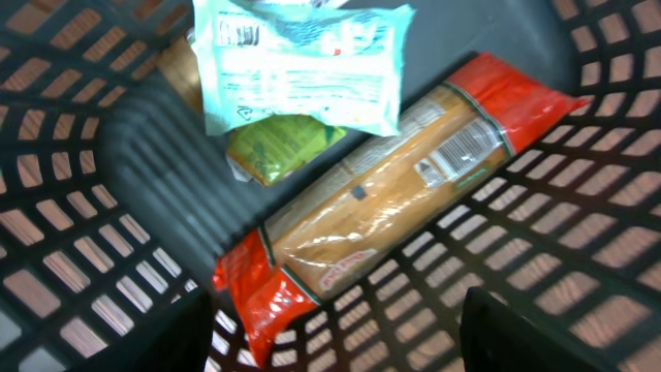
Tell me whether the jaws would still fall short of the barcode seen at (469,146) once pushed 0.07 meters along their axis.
yes
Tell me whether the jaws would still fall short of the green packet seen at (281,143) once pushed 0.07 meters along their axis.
yes
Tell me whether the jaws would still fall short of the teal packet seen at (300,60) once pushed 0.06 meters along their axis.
yes
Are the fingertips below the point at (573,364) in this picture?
no
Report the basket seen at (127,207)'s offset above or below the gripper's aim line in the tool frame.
down by 57 millimeters
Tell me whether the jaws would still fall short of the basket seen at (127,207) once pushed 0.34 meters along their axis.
no
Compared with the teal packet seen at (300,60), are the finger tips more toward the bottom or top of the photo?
bottom
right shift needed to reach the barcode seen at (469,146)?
yes
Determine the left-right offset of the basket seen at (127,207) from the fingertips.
left by 161 millimeters
